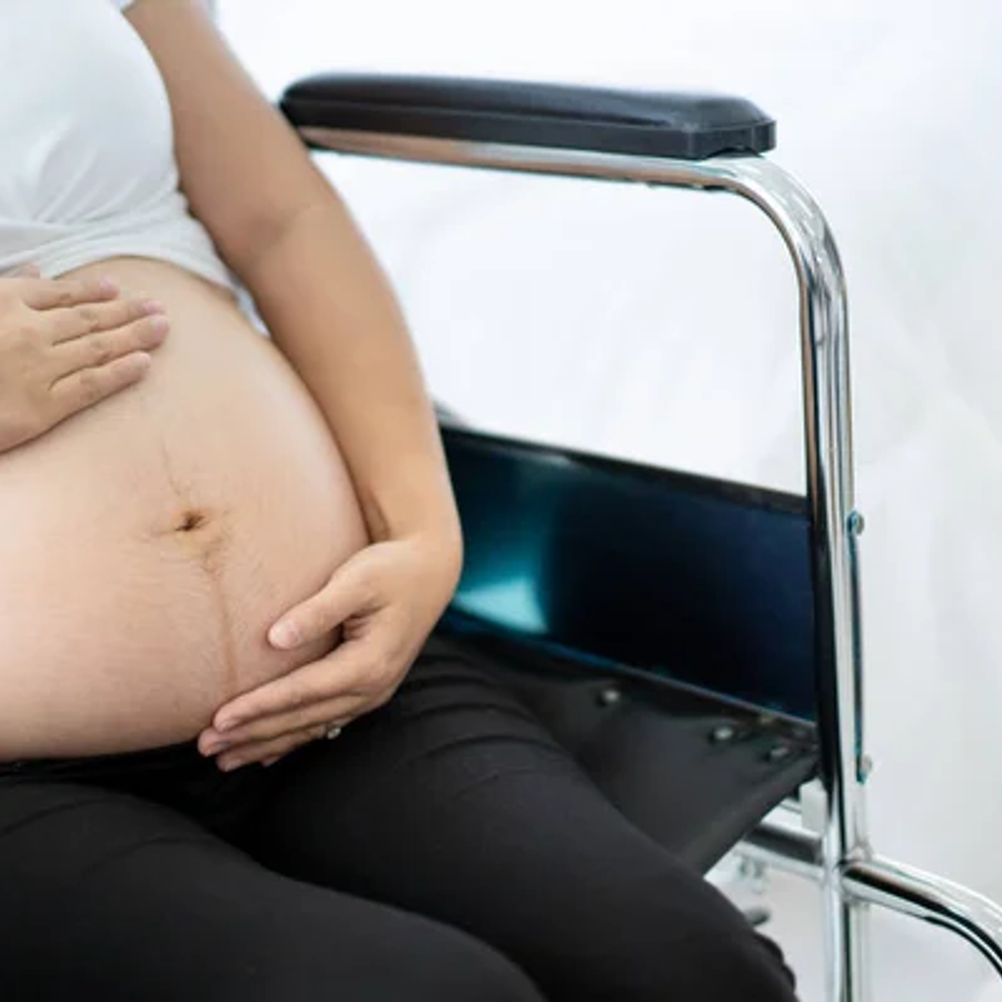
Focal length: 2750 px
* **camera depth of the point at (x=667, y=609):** 1.8 m.
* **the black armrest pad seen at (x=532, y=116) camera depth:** 1.6 m.
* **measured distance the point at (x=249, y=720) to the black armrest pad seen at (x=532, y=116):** 0.4 m.
